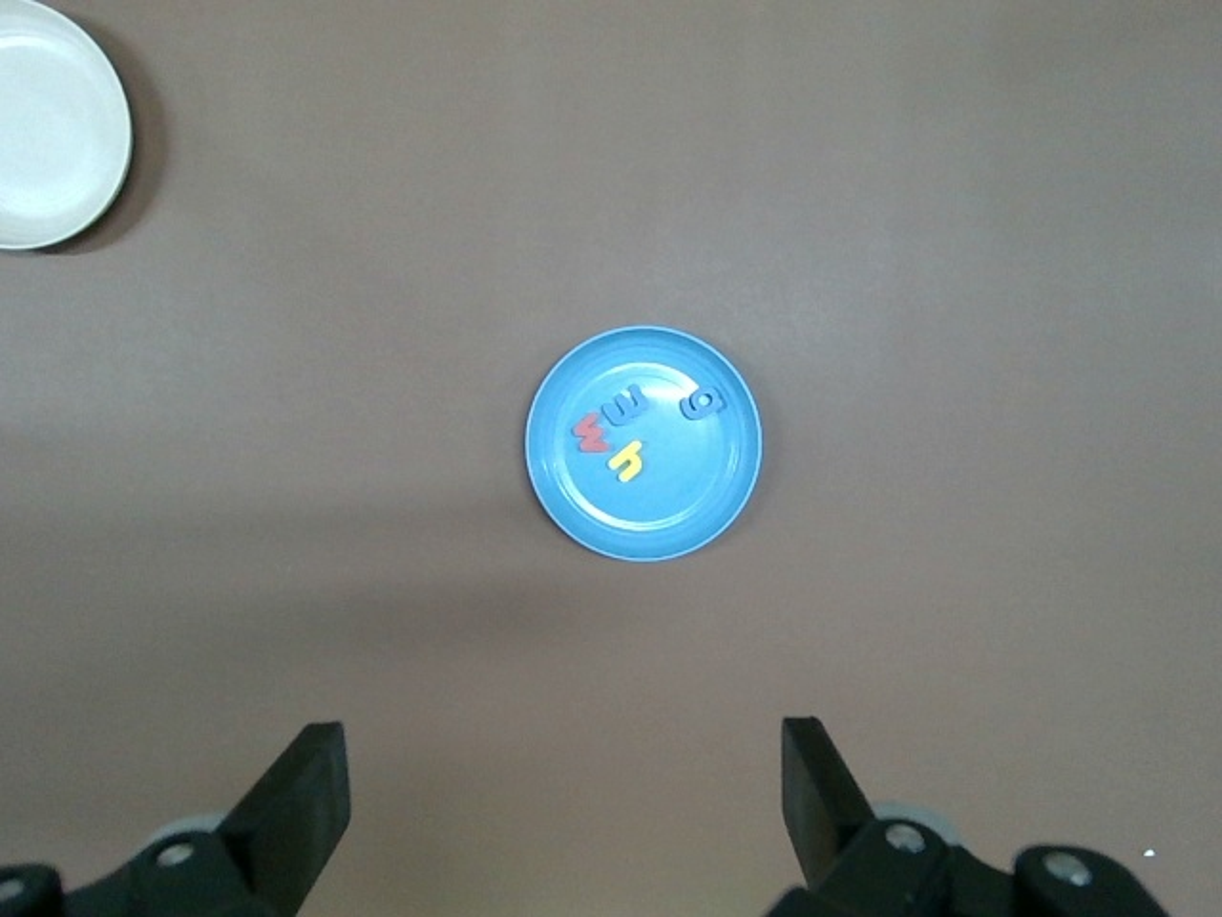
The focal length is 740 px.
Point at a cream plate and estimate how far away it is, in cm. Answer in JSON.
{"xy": [48, 125], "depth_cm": 61.4}
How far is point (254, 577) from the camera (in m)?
0.655
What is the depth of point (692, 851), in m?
0.676
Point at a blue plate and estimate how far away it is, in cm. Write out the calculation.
Position in the image: (659, 526)
Endpoints: (524, 444), (762, 444)
Size in the image = 762 - 524 = 238 px
True size: about 19.9 cm
Depth = focal length * true size / size in the image = 740 * 19.9 / 238 = 61.9 cm
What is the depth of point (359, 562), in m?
0.653
